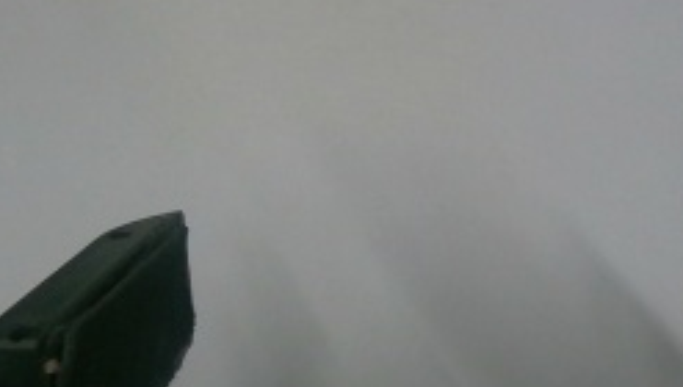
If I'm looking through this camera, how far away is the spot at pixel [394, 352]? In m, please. From the viewpoint of this photo, the spot at pixel [394, 352] is 0.149 metres away.
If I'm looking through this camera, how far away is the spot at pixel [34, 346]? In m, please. From the viewpoint of this photo, the spot at pixel [34, 346] is 0.062 metres away.
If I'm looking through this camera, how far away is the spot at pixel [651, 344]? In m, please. From the viewpoint of this photo, the spot at pixel [651, 344] is 0.148 metres away.
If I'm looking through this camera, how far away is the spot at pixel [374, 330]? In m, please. From the viewpoint of this photo, the spot at pixel [374, 330] is 0.152 metres away.
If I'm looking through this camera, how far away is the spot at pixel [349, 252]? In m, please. From the viewpoint of this photo, the spot at pixel [349, 252] is 0.165 metres away.
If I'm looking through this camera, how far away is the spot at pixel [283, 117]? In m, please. From the viewpoint of this photo, the spot at pixel [283, 117] is 0.193 metres away.
